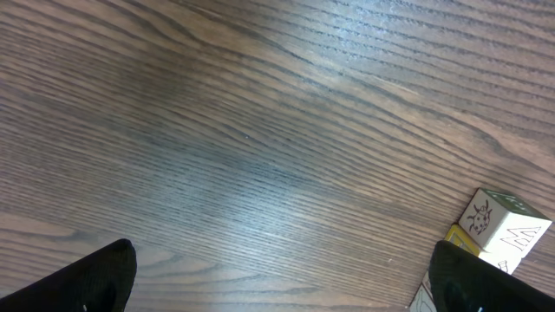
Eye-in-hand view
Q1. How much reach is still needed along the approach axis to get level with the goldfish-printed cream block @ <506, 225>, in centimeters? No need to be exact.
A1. 6

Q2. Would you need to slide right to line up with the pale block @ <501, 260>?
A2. Yes.

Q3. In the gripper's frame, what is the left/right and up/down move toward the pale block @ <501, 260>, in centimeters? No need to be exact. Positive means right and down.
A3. (14, 7)

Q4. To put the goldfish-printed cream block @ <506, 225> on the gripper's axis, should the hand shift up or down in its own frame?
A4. down

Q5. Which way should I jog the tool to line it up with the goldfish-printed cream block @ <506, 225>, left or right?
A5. right

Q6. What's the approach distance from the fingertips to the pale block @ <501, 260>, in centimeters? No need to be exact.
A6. 6

